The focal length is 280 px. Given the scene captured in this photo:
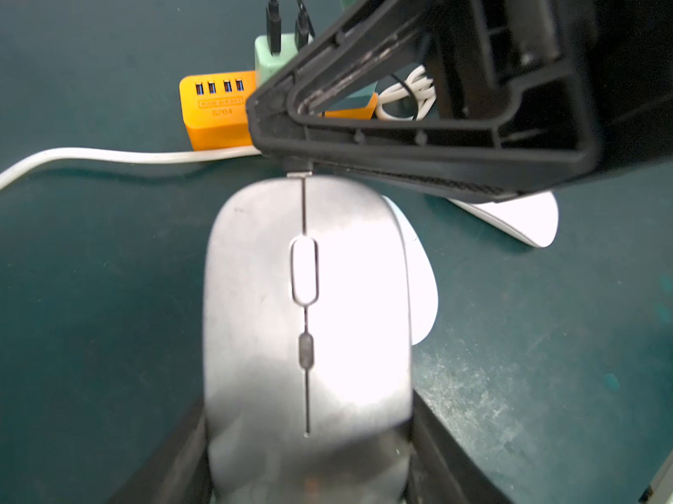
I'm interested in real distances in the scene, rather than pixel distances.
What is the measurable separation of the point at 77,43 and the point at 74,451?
0.302 meters

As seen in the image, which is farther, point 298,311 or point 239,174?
point 239,174

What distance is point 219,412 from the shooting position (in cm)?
7.2

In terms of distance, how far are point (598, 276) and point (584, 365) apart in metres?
0.077

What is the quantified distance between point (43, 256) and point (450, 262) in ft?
0.981

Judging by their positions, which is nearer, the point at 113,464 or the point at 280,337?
the point at 280,337

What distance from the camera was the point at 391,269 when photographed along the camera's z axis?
8.2 centimetres

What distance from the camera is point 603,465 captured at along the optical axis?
8.61 inches

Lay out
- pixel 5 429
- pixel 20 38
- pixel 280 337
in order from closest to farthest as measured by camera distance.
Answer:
pixel 280 337, pixel 5 429, pixel 20 38

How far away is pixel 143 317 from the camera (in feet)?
0.581

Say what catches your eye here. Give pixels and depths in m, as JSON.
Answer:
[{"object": "orange charger", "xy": [213, 108], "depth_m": 0.200}]

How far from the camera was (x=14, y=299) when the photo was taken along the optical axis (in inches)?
6.37

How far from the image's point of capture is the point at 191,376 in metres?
0.174

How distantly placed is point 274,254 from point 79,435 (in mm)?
183

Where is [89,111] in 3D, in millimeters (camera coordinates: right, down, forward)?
(-202, -108, 207)

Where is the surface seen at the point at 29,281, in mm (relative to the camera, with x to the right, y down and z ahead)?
(-204, 19, 166)

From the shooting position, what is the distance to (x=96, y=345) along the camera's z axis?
166 millimetres

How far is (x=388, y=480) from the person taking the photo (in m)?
0.077
